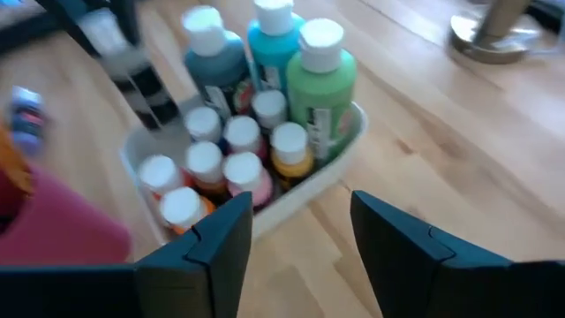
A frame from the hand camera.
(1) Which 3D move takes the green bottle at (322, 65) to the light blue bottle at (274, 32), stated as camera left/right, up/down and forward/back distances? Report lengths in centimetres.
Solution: left: 3.2 centimetres, up: 3.4 centimetres, forward: 2.9 centimetres
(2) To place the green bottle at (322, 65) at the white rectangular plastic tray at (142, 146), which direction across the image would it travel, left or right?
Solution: left
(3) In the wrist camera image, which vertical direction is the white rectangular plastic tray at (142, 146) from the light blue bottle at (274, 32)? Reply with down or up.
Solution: down
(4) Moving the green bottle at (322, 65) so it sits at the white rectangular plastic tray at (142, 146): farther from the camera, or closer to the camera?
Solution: farther
